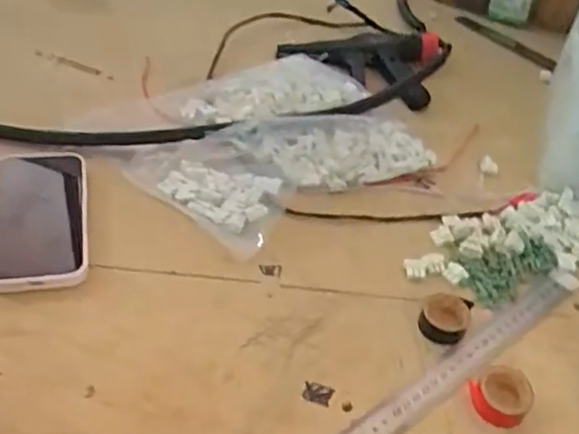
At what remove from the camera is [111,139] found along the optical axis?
60.8 cm

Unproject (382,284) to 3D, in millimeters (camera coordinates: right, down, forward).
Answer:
(75, 55, 528)

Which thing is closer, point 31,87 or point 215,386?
point 215,386

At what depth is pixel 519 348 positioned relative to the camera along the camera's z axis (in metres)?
0.49

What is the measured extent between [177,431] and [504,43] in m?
0.73

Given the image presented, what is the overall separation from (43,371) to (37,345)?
2.4 centimetres

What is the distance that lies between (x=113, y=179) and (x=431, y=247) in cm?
28.4

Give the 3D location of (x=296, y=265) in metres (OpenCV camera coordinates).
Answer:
(0.006, 0.039, 0.533)

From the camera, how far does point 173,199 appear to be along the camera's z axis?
0.57m

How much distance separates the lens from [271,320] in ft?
1.62

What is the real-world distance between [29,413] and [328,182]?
31.2 centimetres

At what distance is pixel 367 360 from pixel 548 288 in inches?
6.99

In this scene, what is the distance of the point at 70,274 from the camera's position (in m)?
0.50

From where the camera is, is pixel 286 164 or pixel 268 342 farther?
pixel 286 164

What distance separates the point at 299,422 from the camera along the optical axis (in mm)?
435

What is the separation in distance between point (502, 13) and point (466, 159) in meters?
0.33

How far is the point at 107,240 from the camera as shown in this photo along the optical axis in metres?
0.53

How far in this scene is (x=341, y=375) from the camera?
1.517 ft

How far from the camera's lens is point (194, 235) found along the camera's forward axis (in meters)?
0.55

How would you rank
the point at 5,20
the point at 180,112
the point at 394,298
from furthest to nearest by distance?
the point at 5,20, the point at 180,112, the point at 394,298

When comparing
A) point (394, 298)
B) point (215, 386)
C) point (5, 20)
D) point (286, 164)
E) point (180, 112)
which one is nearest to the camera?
point (215, 386)

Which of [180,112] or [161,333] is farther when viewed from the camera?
[180,112]

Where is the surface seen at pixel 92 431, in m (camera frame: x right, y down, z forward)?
(-0.124, 0.136, 0.419)
